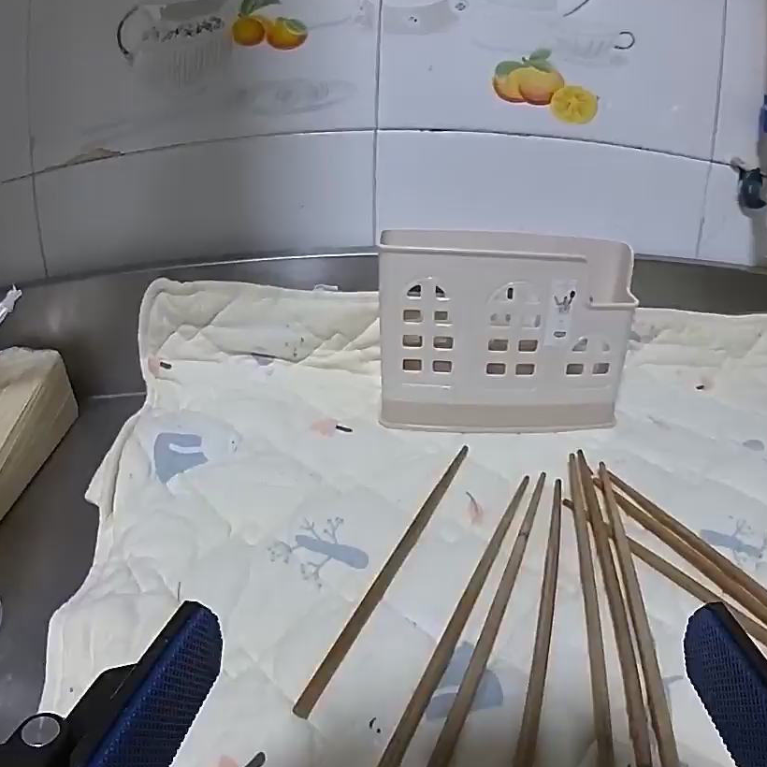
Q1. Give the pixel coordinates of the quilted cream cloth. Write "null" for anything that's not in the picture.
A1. 280,441

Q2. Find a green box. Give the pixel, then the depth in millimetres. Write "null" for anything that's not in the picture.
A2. null

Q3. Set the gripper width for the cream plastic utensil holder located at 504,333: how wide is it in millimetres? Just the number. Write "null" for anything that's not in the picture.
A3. 188

